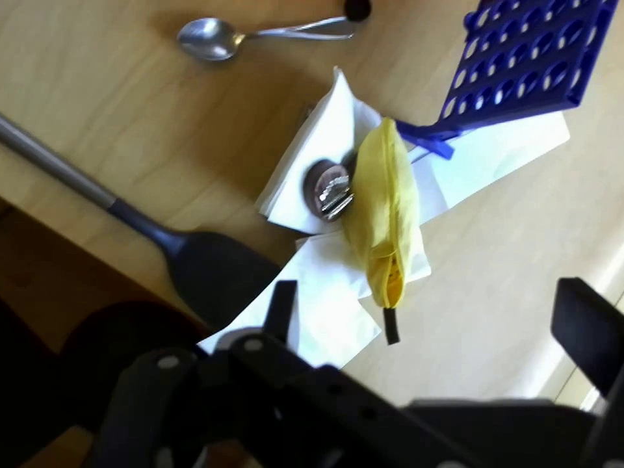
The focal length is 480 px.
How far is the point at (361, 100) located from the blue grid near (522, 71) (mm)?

199

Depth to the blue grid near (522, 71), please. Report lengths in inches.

16.1

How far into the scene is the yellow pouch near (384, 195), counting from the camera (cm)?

51.2

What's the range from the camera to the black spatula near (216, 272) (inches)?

20.0

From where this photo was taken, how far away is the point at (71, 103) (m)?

0.487

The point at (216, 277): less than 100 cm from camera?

yes

